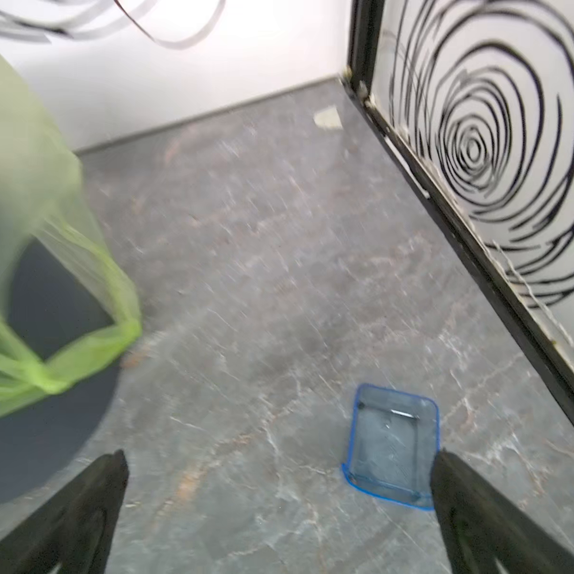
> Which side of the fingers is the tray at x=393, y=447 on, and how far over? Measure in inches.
right 2.9 in
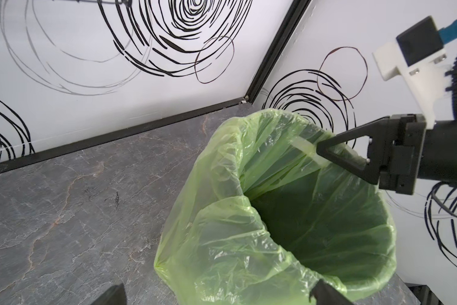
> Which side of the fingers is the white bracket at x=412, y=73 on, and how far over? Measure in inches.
right 7.3 in
